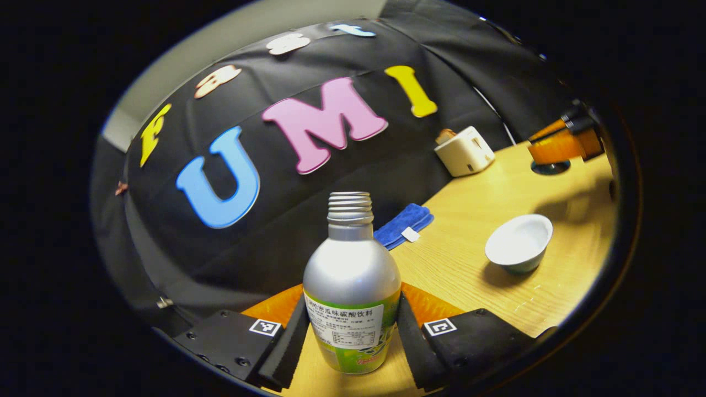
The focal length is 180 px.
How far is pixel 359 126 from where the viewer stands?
0.526 metres

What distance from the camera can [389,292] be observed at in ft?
0.286

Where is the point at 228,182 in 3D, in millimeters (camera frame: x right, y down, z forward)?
(-392, -70, 456)

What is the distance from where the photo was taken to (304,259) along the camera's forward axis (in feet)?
1.772

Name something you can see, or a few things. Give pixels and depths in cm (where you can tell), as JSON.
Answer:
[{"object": "open teacup", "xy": [519, 241]}, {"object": "bottle", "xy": [351, 287], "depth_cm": 8.2}, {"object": "wooden table", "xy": [474, 220], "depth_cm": 30.7}]

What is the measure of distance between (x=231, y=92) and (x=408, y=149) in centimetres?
73.6

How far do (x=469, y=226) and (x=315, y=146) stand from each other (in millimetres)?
477

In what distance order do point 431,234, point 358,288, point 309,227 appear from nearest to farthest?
point 358,288
point 431,234
point 309,227

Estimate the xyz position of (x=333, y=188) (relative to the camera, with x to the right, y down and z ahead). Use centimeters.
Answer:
(-5.6, -4.7, 54.1)

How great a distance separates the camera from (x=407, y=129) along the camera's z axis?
571 millimetres

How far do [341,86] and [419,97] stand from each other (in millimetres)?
317

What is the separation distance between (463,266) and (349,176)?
42.8cm

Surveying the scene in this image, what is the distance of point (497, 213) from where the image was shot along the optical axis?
10.44 inches

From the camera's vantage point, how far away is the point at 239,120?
17.41 inches

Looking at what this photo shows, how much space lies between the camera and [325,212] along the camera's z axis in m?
0.537

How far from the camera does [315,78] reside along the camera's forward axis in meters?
0.476

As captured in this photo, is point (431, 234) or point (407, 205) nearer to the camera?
point (431, 234)

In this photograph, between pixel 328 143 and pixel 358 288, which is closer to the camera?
pixel 358 288
